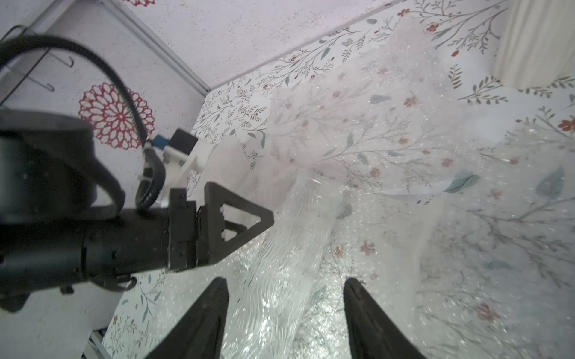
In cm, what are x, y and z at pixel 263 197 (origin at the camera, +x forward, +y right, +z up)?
(37.0, -3.9, -3.6)

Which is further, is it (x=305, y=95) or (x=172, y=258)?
(x=305, y=95)

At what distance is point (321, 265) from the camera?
265 mm

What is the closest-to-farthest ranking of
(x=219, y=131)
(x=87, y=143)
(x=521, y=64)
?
(x=87, y=143) → (x=521, y=64) → (x=219, y=131)

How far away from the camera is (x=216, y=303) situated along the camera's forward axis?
83 millimetres

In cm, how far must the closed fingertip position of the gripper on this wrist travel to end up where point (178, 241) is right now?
11.9

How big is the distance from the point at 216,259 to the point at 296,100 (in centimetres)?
34.9

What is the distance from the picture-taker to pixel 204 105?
2.261 feet

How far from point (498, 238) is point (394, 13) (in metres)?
0.391

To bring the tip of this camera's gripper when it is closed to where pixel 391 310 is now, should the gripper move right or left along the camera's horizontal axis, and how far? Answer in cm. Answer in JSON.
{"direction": "right", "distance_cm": 11.0}

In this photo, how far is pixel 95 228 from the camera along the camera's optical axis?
157mm

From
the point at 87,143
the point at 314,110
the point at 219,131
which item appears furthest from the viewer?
the point at 219,131

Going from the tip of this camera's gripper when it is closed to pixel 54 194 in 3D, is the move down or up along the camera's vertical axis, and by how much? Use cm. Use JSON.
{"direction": "up", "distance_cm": 3.9}

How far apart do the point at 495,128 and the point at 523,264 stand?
13.2 centimetres

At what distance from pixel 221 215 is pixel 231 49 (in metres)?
0.583

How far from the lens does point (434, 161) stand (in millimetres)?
241

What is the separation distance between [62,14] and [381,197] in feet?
2.438

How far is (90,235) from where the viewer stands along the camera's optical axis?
15.4 cm

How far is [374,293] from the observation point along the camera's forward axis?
22.1cm

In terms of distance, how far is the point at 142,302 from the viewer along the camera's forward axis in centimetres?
43.7

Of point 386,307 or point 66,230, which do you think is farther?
point 386,307

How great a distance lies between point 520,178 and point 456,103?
106mm

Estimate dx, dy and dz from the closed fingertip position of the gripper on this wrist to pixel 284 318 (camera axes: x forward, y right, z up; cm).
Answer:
(16.3, -0.1, -12.0)

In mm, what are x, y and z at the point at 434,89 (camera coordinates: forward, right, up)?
(276, 207, 112)

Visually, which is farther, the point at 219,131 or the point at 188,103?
the point at 188,103

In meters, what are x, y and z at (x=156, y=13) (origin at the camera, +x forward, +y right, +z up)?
(0.557, -0.357, 0.422)

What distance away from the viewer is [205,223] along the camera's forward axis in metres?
0.176
